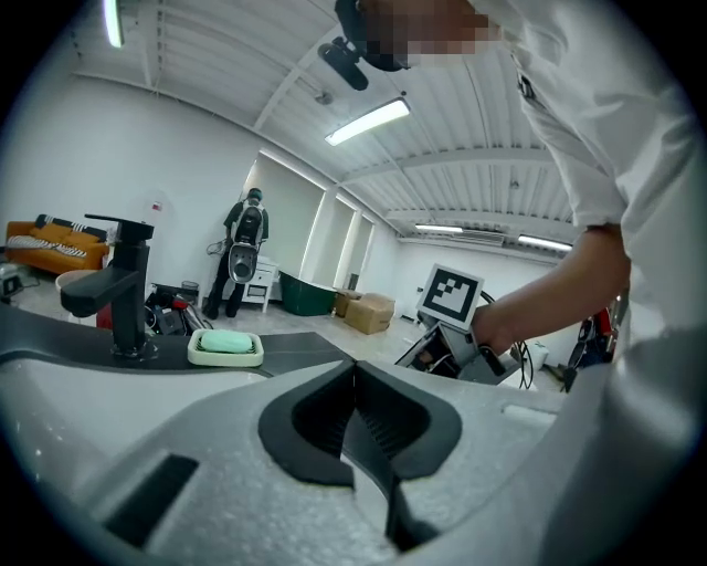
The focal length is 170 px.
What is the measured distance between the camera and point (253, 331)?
69.38 inches

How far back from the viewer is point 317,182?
3118 millimetres

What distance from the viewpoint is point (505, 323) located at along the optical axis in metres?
0.165

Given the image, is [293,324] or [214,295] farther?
[293,324]

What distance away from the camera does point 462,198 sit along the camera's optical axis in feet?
8.935

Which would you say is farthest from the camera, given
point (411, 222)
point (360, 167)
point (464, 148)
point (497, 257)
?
point (411, 222)

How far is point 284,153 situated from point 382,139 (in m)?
1.752

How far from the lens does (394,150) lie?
84.01 inches

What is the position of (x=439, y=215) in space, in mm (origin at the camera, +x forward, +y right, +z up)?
(3460, 1938, 1454)

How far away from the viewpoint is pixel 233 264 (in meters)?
1.629

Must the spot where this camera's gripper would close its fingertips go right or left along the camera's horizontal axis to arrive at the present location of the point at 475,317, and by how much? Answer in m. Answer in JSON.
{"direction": "right", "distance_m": 0.147}

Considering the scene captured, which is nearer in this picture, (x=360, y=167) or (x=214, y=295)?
(x=214, y=295)

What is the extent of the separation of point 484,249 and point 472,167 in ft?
7.937

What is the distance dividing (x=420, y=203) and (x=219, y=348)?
4142mm

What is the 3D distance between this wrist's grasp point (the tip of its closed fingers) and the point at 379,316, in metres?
2.940

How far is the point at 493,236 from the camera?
322.7 cm

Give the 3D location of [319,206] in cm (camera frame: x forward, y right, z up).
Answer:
(333.6, -74.2, 153.1)

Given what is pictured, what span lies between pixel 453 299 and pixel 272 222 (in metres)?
3.159

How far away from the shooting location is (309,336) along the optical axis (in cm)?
42.3

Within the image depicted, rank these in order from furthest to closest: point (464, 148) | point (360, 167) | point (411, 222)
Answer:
point (411, 222), point (360, 167), point (464, 148)

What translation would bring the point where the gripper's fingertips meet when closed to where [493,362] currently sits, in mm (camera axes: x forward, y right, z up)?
(47, 162, -50)

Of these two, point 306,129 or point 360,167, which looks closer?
point 306,129

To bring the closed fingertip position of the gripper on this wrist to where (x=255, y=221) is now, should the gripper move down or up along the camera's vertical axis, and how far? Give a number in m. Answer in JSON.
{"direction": "up", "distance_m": 0.721}

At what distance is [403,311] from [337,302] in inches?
100.62

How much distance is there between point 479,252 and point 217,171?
5.789 meters

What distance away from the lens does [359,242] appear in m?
4.437

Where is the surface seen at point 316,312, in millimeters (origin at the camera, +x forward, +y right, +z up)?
(3033, -716, -640)
